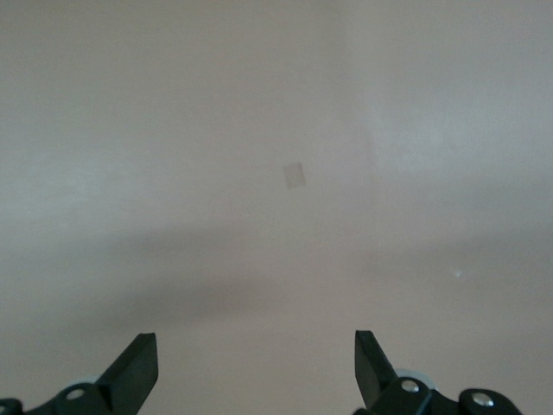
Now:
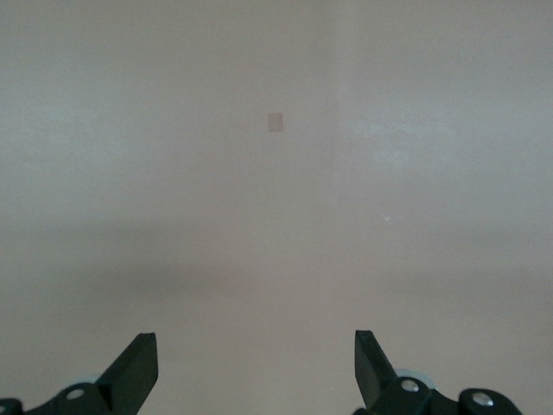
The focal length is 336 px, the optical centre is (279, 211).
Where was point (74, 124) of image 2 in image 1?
[43, 220]
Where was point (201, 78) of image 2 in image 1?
[191, 136]
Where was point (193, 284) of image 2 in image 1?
[222, 396]
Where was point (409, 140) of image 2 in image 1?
[473, 169]
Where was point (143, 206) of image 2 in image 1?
[144, 308]
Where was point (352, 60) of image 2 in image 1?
[382, 80]
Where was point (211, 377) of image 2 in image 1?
out of view
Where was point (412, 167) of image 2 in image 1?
[482, 203]
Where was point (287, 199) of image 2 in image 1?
[324, 271]
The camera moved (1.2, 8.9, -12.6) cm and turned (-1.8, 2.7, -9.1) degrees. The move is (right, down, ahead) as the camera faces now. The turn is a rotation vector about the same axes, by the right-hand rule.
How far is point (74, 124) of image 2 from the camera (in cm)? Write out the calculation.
In image 1: (43, 220)
Lens distortion: small
With the camera's turn undone = (43, 220) rotated by (1.8, -2.7, 9.1) degrees = (21, 170)
Parallax in x = 21 − 74 = -53 px
Pixels from centre = 21 − 279 = -258 px
Depth = (focal length × move right − pixels from centre × move ahead) / parallax = (336 × 1.2 − (-258) × (-12.6)) / (-53) = (403.2 − 3250.8) / (-53) = -2847.6 / (-53) = 53.7 cm
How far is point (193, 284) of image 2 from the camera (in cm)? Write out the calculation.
In image 1: (222, 396)
Lens distortion: small
With the camera's turn undone = (222, 396) rotated by (1.8, -2.7, 9.1) degrees = (179, 372)
Parallax in y = 372 − 284 = 88 px
Pixels from centre = 372 − 211 = 161 px
Depth = (focal length × move down − pixels from centre × move ahead) / parallax = (336 × 8.9 − 161 × (-12.6)) / 88 = (2990.4 − (-2028.6)) / 88 = 5019 / 88 = 57.0 cm
